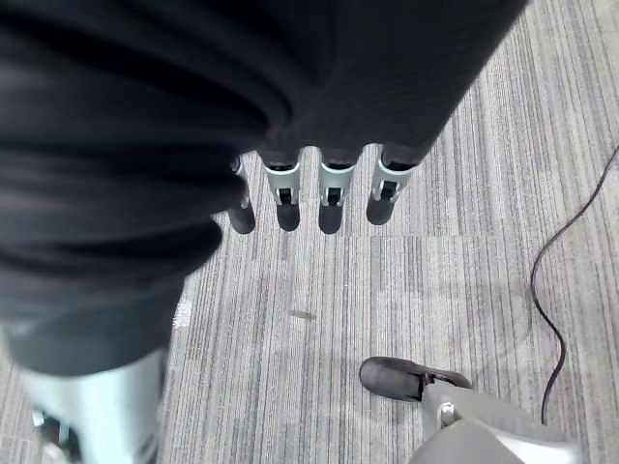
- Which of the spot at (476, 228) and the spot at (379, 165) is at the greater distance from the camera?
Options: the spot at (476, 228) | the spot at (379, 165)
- the spot at (476, 228)
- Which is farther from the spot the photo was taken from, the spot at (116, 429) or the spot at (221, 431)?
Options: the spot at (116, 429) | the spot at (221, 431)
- the spot at (221, 431)
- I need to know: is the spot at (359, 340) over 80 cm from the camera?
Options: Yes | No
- No
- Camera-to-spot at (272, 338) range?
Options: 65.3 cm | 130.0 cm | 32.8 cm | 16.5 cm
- 65.3 cm
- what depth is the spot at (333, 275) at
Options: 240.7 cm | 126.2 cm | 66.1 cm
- 66.1 cm
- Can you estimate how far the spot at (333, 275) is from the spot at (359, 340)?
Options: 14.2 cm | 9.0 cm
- 14.2 cm
